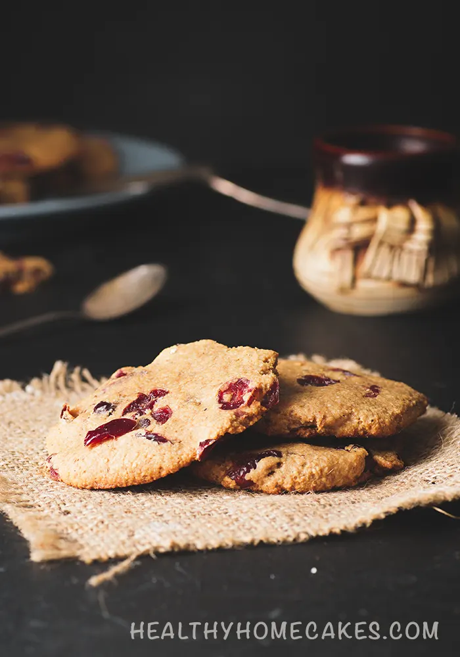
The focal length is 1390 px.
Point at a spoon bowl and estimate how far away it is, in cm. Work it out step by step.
Position in the image: (125, 292)
Edges: (83, 314), (166, 271)
Span in the image = sqrt((166 - 83)**2 + (314 - 271)**2) = 93 px
True span ~ 4.4 cm
Distance = focal length * true span / span in the image = 1390 * 4.4 / 93 = 65.8 cm
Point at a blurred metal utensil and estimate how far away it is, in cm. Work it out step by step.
Position in the image: (196, 176)
Edges: (69, 190), (308, 207)
Span in the image = sqrt((308 - 69)**2 + (207 - 190)**2) = 240 px
True span ~ 13.4 cm
Distance = focal length * true span / span in the image = 1390 * 13.4 / 240 = 77.6 cm
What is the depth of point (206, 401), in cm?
46.6
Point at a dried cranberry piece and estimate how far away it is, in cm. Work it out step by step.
Position in the image: (248, 467)
Edges: (232, 479), (276, 449)
Span in the image = sqrt((276 - 232)**2 + (479 - 449)**2) = 53 px
True span ~ 1.8 cm
Distance = focal length * true span / span in the image = 1390 * 1.8 / 53 = 47.2 cm
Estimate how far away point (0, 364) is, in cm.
58.7
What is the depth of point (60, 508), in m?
0.46
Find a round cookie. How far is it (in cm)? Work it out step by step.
Position in the image: (161, 414)
Edges: (48, 466), (275, 361)
Span in the image = sqrt((275 - 48)**2 + (466 - 361)**2) = 250 px
True span ~ 8.4 cm
Distance = focal length * true span / span in the image = 1390 * 8.4 / 250 = 46.7 cm
